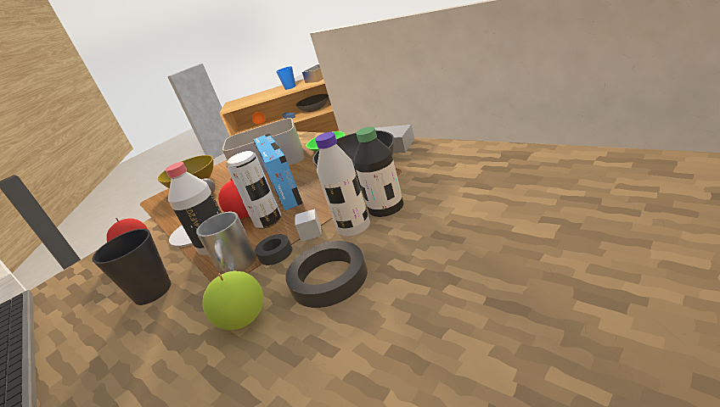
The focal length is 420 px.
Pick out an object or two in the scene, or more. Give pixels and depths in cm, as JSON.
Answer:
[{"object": "box", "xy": [278, 171], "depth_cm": 75.5}, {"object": "bottle", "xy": [340, 186], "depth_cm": 61.9}, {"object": "can", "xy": [254, 189], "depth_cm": 71.1}]

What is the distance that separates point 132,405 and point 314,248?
29.1cm

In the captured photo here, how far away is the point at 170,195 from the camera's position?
0.681 meters

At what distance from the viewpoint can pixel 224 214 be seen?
667 millimetres

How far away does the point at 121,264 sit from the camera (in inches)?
23.50

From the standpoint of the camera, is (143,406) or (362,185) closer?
(143,406)

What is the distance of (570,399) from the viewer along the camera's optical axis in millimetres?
356

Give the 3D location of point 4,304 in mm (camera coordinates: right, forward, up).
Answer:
(-621, 727, -177)

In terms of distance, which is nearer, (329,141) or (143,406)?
(143,406)

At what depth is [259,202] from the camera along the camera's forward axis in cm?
72.3

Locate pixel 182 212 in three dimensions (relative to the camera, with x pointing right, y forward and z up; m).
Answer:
(-0.292, 0.683, -0.015)

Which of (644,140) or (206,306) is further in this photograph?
(644,140)

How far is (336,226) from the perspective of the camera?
2.199ft

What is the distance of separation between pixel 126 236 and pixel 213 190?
0.977 feet

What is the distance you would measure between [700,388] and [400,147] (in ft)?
2.081

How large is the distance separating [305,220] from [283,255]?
65 millimetres

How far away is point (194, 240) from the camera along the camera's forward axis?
714mm

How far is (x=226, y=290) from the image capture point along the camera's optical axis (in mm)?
509
